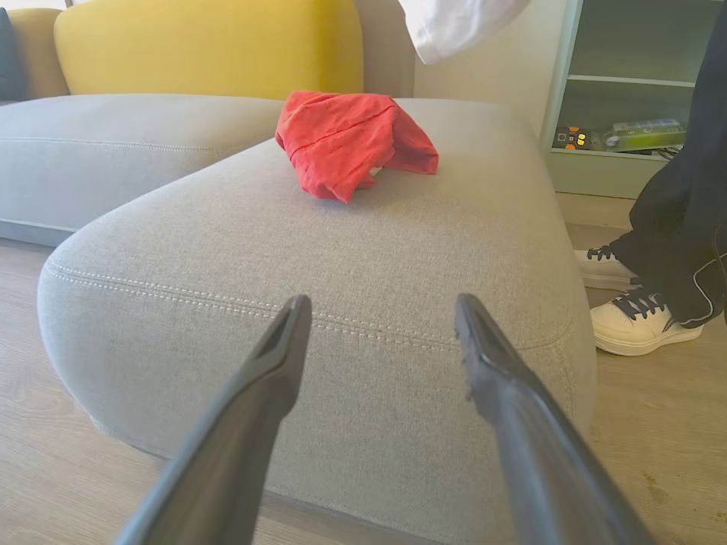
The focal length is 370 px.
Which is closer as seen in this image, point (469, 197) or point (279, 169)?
point (469, 197)

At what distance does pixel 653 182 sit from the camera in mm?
657

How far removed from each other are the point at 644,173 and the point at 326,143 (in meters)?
1.471

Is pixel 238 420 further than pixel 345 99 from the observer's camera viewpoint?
No

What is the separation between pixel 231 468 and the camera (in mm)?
72

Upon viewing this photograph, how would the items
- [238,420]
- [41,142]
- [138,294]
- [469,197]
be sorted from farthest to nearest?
[41,142] → [469,197] → [138,294] → [238,420]

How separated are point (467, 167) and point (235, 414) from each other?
46.4 centimetres

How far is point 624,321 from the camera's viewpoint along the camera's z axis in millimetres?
693

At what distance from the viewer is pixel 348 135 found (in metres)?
0.368

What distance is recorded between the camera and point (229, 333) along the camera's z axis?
12.29 inches

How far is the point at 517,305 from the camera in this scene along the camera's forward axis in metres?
0.278

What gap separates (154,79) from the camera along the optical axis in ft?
4.047

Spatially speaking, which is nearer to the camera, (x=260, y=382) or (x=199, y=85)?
(x=260, y=382)

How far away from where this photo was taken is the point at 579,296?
316 mm

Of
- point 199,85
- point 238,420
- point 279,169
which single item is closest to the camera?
point 238,420

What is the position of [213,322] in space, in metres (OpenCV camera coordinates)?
(-0.122, 0.041, 0.316)

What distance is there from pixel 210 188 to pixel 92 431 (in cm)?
46.3

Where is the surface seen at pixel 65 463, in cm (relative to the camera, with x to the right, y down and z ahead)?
(-43.7, 28.1, 56.5)

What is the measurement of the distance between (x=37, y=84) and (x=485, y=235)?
5.698 feet

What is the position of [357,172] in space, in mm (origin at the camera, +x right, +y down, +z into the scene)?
(-6, -98, 360)

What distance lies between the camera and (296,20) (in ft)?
3.336

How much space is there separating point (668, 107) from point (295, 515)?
5.629 ft

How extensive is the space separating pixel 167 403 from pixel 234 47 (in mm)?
1100
